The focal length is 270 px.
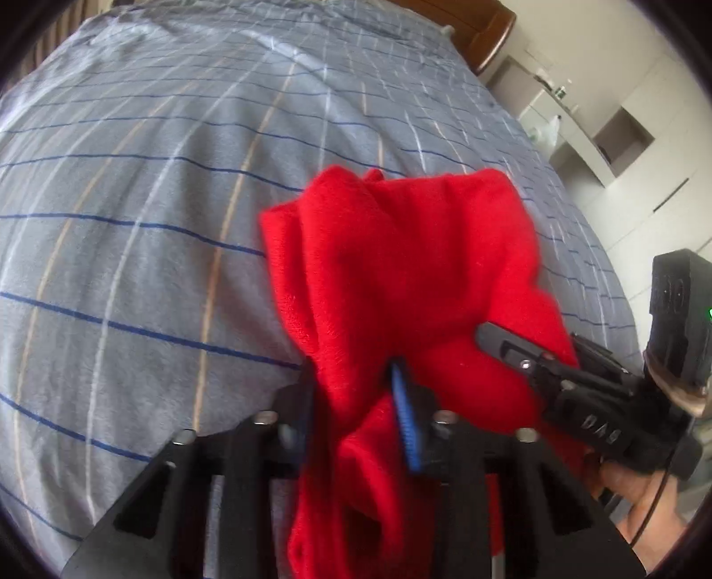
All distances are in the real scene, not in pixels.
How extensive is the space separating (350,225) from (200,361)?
0.085 metres

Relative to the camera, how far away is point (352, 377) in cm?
10.1

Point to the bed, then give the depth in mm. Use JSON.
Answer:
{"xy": [134, 222], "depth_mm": 102}

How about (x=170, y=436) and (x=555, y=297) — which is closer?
(x=170, y=436)

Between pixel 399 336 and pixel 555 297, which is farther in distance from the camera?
pixel 555 297

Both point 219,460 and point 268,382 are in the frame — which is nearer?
point 219,460

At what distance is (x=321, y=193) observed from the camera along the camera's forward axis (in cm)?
12.3

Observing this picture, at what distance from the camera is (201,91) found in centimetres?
16.9

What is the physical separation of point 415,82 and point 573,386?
554mm

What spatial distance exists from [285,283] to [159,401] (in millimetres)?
73

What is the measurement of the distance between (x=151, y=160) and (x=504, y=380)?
0.768ft

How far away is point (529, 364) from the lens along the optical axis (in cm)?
10.8

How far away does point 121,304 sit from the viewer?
86 mm

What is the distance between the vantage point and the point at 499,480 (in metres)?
0.061

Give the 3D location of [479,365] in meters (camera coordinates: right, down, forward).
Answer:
(0.063, 0.034, 0.124)

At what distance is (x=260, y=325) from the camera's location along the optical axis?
112mm

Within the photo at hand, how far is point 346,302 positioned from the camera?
0.356 feet

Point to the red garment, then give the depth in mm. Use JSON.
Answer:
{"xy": [401, 267], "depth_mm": 124}

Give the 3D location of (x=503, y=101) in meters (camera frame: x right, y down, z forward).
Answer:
(0.896, -1.160, 1.139)
